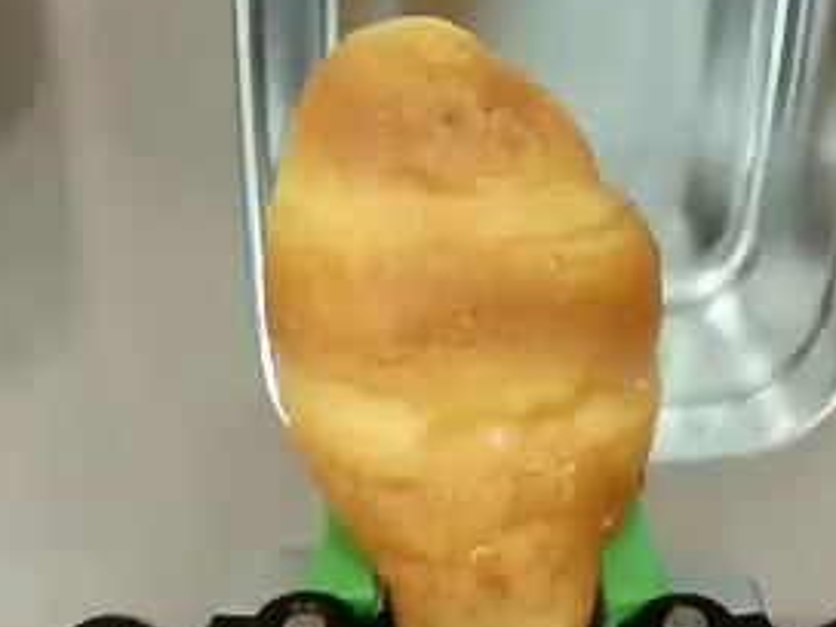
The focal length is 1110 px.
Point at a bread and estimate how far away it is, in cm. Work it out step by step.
Position in the image: (459, 272)
Edges: (284, 394), (656, 394)
Size in pixels = 656 - 284 = 372 px
Real size ≈ 3.8 cm
Depth = focal length · real size / size in pixels = 1110 · 3.8 / 372 = 11.3 cm
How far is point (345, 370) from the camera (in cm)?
10.6
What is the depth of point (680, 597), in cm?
10.4
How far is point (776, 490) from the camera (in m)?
0.313
